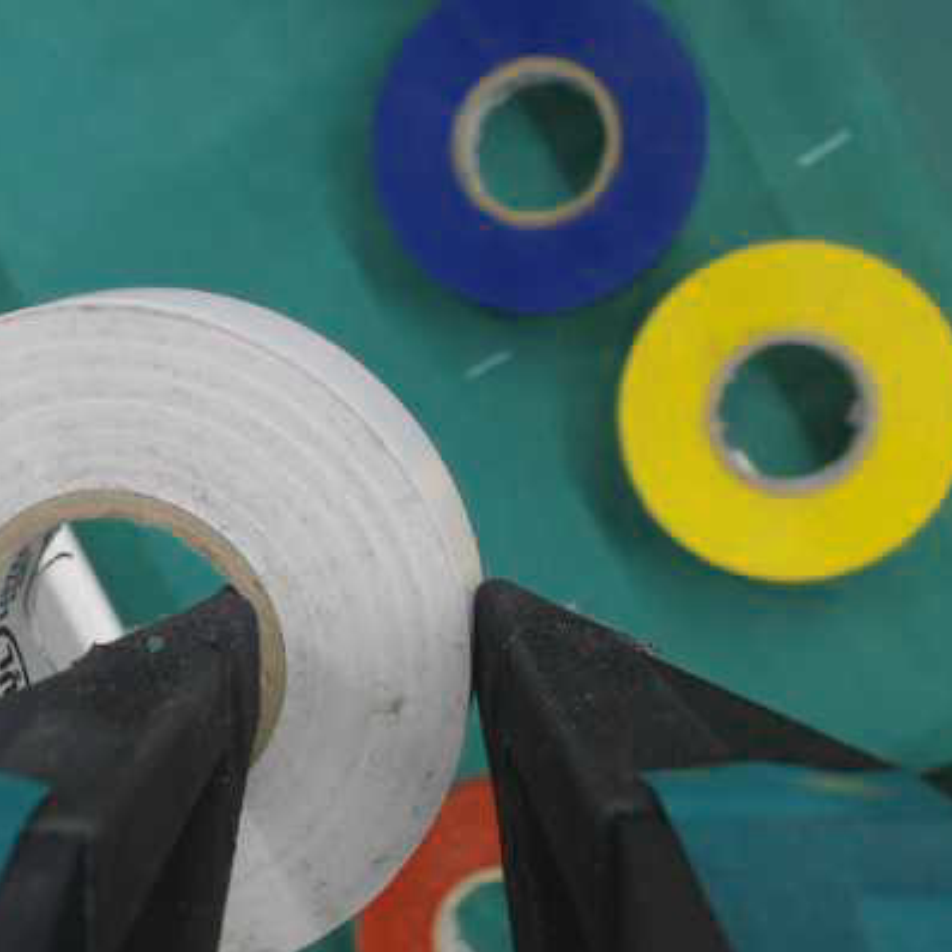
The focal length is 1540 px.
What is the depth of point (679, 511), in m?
0.349
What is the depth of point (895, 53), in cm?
34.5
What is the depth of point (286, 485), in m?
0.154
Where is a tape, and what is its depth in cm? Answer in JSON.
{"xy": [521, 262], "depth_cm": 34.7}
